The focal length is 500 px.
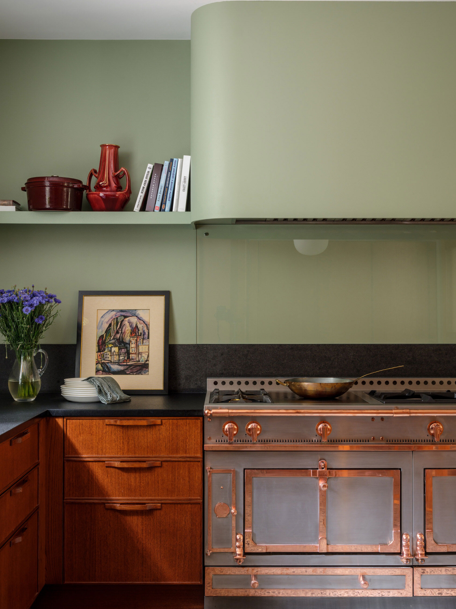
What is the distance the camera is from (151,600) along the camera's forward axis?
2.18 m

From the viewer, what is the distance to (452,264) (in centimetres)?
271

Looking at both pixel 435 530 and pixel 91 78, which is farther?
pixel 91 78

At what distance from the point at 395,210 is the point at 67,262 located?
170 centimetres

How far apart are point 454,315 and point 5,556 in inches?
93.2

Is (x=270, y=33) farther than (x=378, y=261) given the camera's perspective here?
No

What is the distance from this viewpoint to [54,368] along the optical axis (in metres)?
2.69

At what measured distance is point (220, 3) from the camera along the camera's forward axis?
2.29m

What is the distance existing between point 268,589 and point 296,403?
31.1 inches

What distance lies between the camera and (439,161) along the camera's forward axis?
232 centimetres

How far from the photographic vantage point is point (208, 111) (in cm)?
229

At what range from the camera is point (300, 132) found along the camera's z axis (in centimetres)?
229

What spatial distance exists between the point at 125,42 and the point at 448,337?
2366 mm

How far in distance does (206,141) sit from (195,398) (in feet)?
4.02

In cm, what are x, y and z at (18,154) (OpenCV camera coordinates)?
(-113, -81, 270)

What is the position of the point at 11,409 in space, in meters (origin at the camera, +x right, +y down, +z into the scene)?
(-0.94, 0.46, 2.16)

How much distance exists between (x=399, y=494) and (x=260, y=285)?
3.95ft

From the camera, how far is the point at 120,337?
105 inches

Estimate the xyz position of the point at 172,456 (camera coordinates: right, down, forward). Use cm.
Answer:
(-24, 65, 215)

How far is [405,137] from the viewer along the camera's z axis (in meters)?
2.31

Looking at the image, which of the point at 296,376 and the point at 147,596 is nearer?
the point at 147,596
